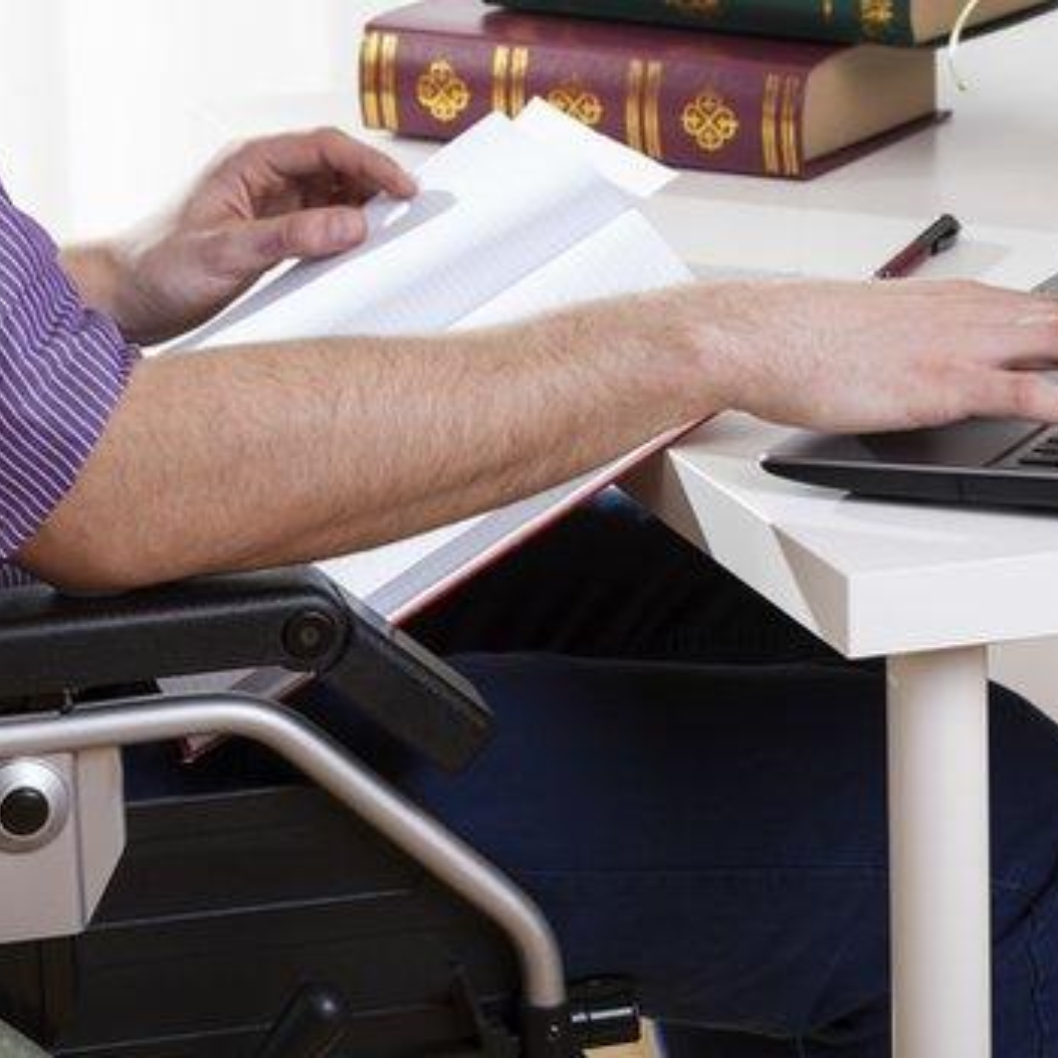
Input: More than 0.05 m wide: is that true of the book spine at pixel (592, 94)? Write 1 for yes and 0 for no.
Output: 0
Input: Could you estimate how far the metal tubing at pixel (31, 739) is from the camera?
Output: 1.84 m.
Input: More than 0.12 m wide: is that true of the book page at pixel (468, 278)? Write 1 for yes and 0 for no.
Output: 1
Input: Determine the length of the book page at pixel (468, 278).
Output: 0.31 m.
